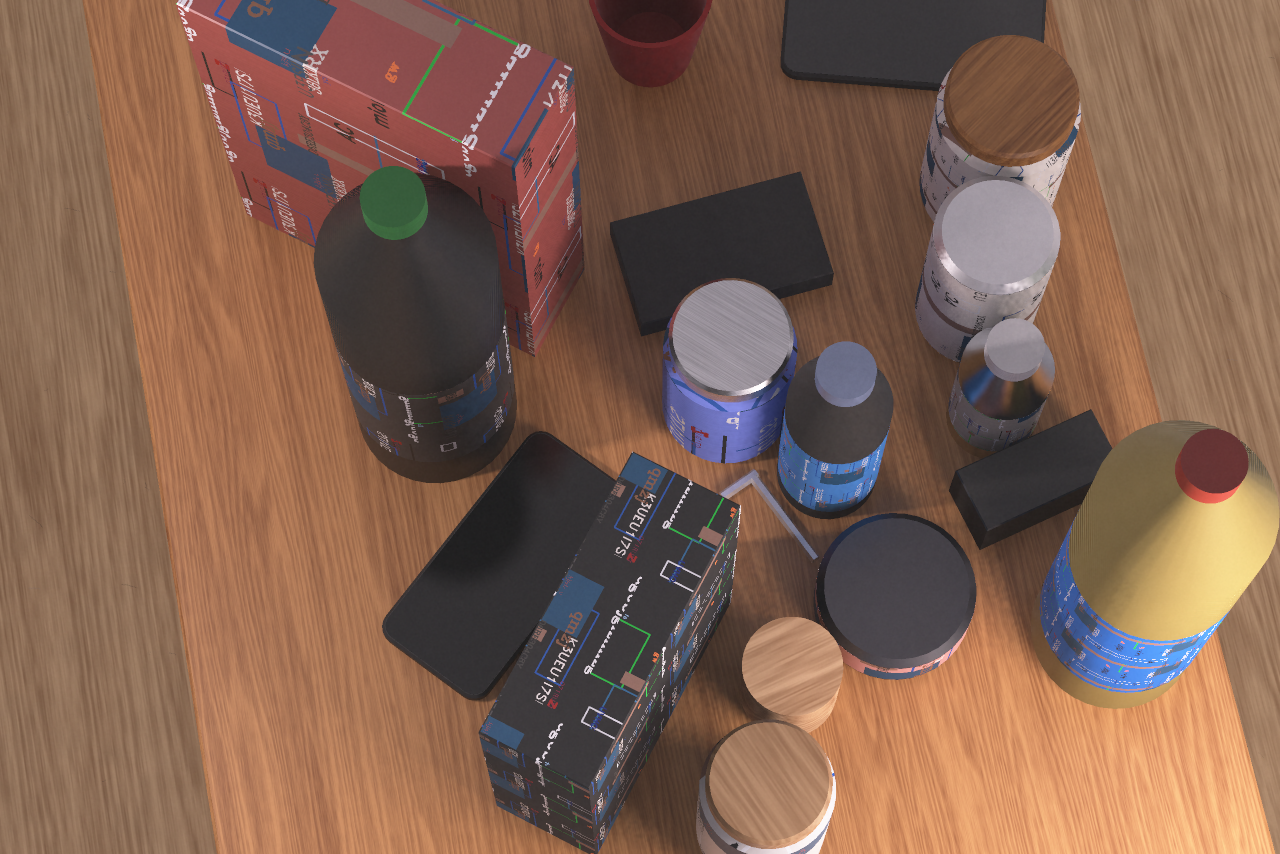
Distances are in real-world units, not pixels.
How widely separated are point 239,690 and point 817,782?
33.6 centimetres

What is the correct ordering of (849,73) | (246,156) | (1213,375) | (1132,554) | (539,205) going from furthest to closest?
(1213,375)
(849,73)
(246,156)
(539,205)
(1132,554)

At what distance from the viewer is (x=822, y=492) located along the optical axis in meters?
1.62

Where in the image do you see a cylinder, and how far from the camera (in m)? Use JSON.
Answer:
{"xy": [791, 673], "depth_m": 1.588}

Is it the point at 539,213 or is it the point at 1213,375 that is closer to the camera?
the point at 539,213

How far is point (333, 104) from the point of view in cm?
148.0

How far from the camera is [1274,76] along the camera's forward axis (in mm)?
2773

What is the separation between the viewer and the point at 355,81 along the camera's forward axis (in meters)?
1.45

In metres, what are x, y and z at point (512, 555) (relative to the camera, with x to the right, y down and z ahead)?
(-0.069, 0.069, 1.654)

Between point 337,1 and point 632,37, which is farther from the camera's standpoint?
point 632,37

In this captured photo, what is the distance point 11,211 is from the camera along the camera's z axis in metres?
2.74

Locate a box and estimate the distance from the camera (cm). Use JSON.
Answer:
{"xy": [612, 654], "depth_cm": 145.1}

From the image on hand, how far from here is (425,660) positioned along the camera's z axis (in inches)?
64.45

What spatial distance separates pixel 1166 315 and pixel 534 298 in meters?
1.20

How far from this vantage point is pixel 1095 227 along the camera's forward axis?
171.9 centimetres

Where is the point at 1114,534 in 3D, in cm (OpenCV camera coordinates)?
(21.9, 5.0, 141.3)

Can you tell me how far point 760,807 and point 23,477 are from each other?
4.327 ft

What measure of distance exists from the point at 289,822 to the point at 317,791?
22mm

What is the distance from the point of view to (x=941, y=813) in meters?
1.62
